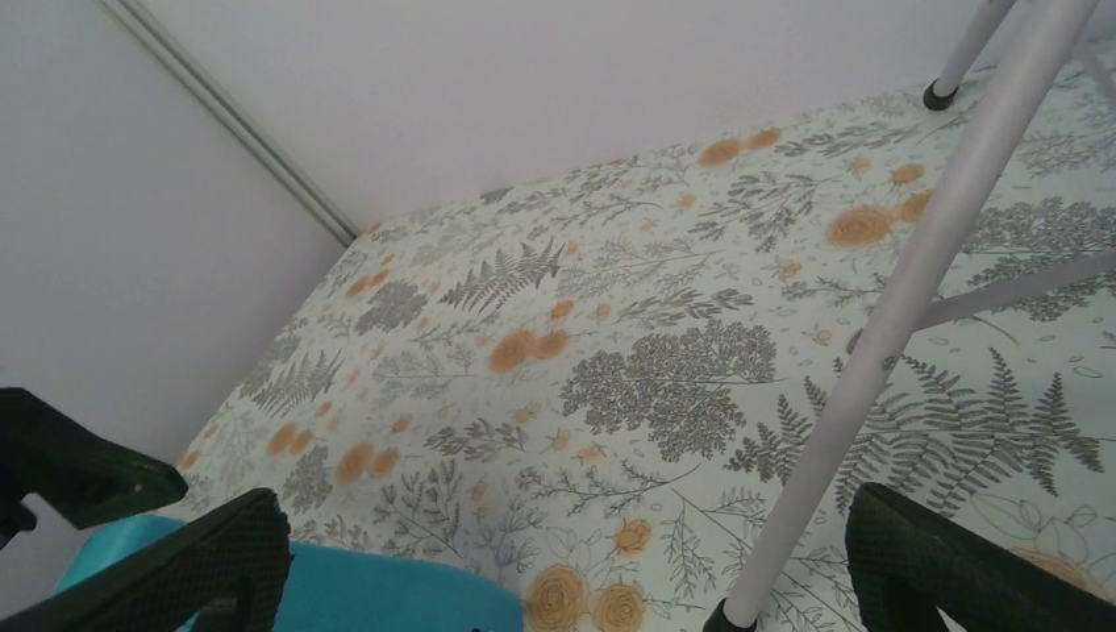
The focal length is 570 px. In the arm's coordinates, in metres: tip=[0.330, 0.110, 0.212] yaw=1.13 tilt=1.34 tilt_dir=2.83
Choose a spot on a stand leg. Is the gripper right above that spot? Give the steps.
Stand leg: at (1024, 75)
Going straight down, the gripper lands: below the picture
Error right in the picture ~ 0.119 m
Error up in the picture ~ 0.098 m
Picture right, in the arm's axes = (cos(yaw), sin(yaw)) = (cos(1.13), sin(1.13)) = (0.427, 0.904)
Picture up, in the arm's axes = (-sin(yaw), cos(yaw)) = (-0.904, 0.427)
Move = error right * picture right + error up * picture up = 0.119 * (0.427, 0.904) + 0.098 * (-0.904, 0.427) = (-0.038, 0.149) m
Goal = tip + move = (0.330, 0.110) + (-0.038, 0.149) = (0.292, 0.259) m
Distance to move = sqrt((-0.038)**2 + 0.149**2) = 0.154 m
Lined up (within 0.02 m)? 0.154 >= 0.02, so no
